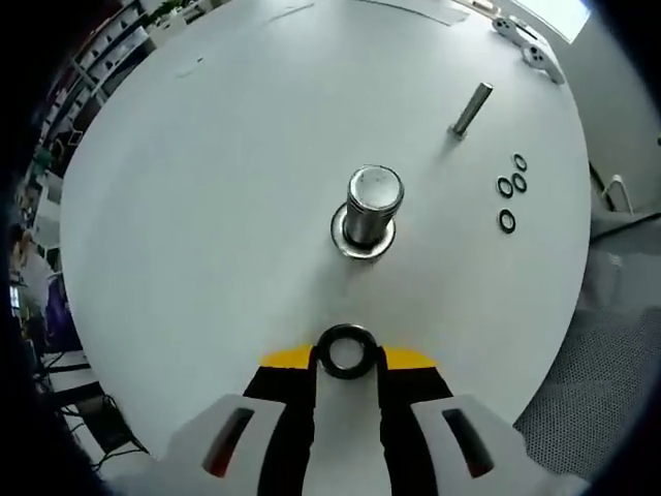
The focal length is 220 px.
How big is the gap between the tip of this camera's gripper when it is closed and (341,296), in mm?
25

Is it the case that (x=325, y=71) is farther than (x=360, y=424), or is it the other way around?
(x=325, y=71)

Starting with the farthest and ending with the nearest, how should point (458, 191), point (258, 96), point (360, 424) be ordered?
point (258, 96), point (458, 191), point (360, 424)

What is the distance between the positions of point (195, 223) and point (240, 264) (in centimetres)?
5.4

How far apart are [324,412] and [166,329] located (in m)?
0.14

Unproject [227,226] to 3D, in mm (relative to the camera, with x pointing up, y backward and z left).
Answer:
(18, -138, 80)

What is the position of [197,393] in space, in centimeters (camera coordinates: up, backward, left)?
(-11.3, -11.9, 11.6)

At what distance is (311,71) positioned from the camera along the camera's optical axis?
0.16m

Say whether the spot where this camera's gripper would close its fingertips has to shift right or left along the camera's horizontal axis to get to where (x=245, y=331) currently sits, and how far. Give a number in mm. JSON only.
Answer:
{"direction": "left", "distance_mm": 61}

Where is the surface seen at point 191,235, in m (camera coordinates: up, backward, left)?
(0.013, -0.138, 0.115)

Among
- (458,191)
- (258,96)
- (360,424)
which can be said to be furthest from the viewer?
(258,96)

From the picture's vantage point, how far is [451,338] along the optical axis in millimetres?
123

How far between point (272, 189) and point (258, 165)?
0.082 ft

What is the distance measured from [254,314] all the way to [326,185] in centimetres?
9.6

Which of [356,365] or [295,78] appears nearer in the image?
[356,365]

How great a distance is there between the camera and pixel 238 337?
12.6 centimetres

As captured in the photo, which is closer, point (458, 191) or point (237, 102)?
point (458, 191)

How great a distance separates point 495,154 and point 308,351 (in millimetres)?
205

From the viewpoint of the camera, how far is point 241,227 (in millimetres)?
137

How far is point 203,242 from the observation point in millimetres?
137

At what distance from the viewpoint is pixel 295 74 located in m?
0.16

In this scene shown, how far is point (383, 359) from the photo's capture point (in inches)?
3.46

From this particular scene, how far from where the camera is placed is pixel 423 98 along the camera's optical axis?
153 millimetres

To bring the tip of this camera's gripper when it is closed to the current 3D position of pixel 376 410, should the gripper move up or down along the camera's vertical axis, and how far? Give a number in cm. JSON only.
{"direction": "down", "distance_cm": 5.5}

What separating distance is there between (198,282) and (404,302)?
0.465 feet

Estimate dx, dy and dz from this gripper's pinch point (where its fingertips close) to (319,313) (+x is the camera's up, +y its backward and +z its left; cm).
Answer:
(1.4, -0.4, 1.1)

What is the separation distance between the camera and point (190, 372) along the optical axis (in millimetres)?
122
